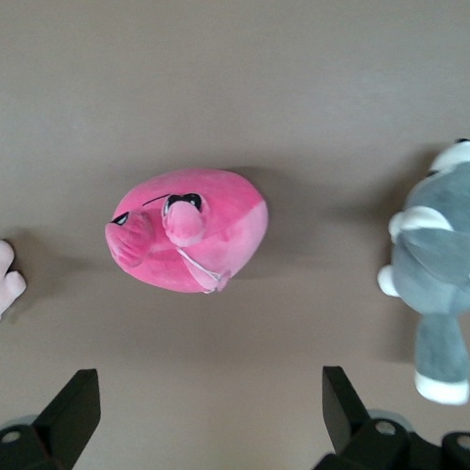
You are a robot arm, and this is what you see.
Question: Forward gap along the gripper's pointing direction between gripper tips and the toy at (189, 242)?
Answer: The gripper's remaining advance to be level with the toy at (189, 242) is 18.3 cm.

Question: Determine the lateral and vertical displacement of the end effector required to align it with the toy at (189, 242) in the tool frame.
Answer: To line the gripper up with the toy at (189, 242) in its own frame, it should move 3.0 cm to the left and 3.4 cm up.

